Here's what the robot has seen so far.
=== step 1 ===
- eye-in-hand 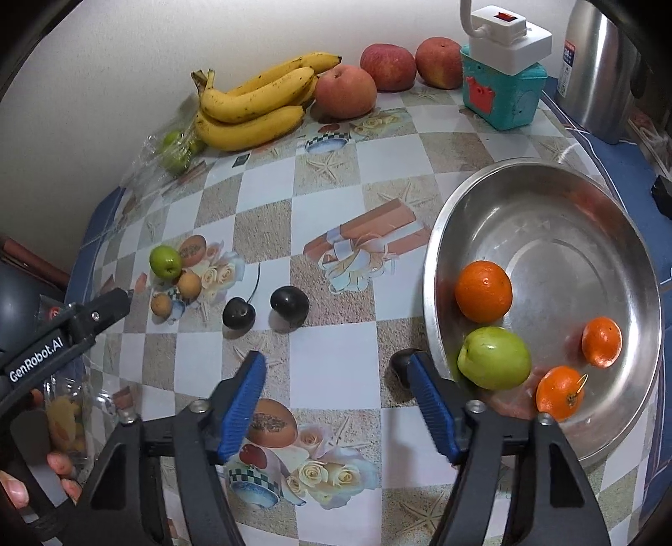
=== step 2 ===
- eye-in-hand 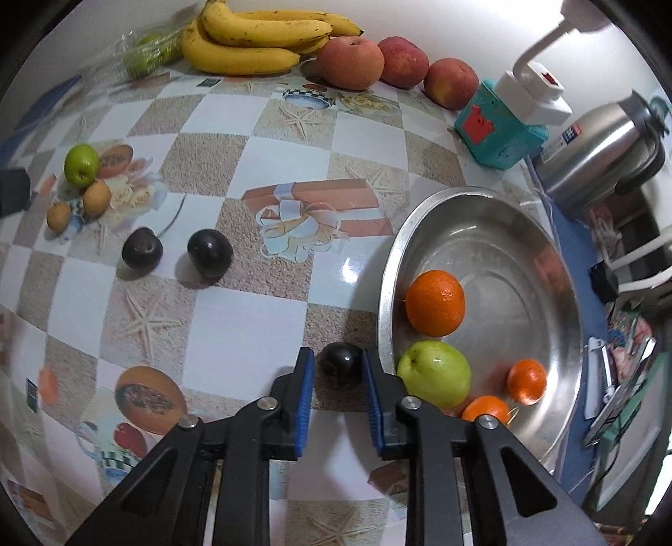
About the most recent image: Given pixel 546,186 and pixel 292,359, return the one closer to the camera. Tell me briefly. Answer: Pixel 292,359.
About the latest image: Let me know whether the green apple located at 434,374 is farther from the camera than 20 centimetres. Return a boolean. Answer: False
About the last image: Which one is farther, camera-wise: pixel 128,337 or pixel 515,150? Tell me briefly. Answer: Pixel 515,150 is the farther one.
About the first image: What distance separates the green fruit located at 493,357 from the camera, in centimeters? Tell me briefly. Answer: About 11.7 centimetres from the camera.
